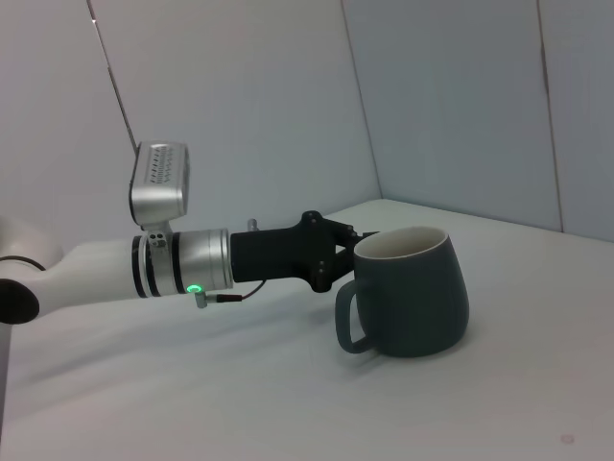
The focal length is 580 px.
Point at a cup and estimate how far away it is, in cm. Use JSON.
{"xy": [408, 283], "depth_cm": 45.5}
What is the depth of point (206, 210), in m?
0.900
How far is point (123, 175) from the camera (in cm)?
84.4
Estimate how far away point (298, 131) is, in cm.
93.9
